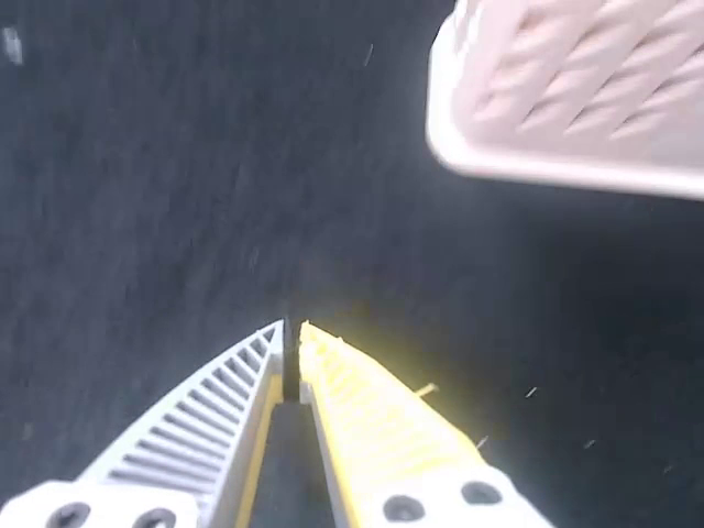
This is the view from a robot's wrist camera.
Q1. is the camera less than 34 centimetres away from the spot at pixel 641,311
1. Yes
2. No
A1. 1

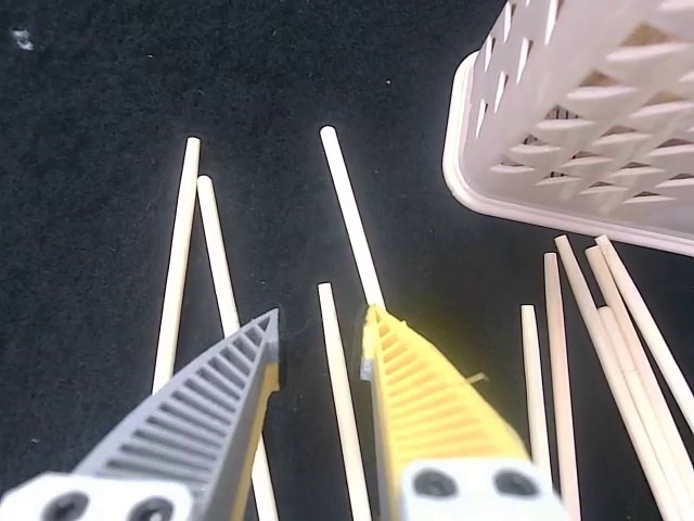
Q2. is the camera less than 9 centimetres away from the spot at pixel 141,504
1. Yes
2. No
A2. 1

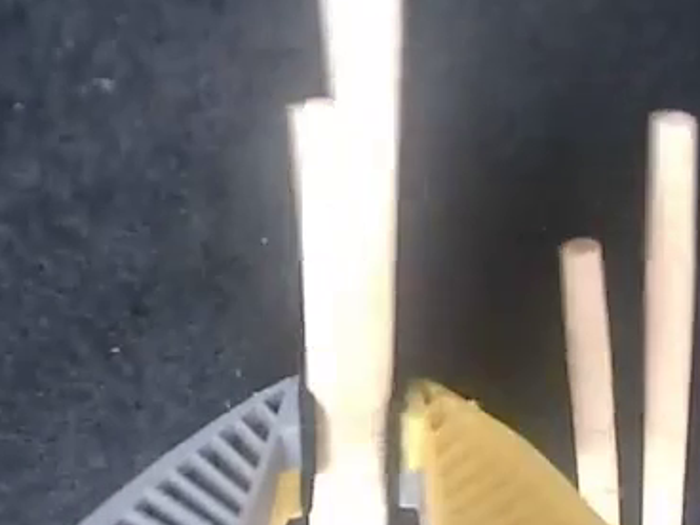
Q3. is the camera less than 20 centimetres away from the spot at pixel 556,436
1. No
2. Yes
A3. 2

